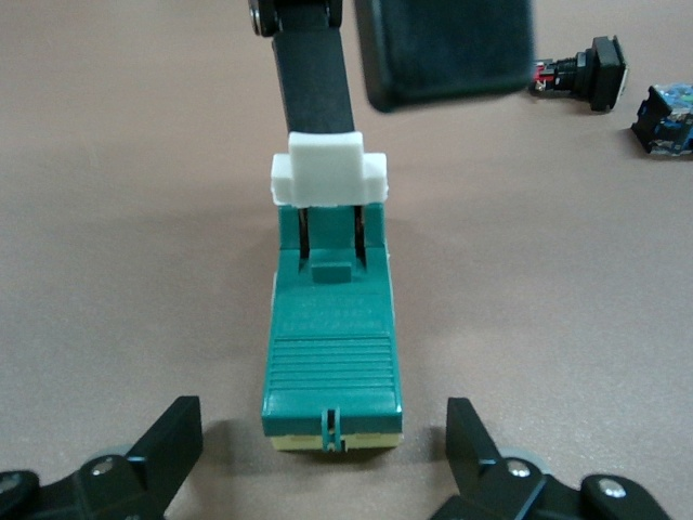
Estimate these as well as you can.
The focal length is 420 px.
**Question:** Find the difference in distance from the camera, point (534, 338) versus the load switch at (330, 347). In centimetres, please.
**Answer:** 3.6 cm

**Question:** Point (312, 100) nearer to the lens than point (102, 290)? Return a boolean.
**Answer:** true

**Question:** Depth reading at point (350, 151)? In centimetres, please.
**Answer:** 14.5 cm

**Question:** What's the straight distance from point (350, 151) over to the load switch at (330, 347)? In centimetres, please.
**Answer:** 6.7 cm

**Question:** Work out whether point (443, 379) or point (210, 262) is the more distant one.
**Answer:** point (210, 262)

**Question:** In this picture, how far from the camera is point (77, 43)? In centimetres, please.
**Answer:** 40.1 cm

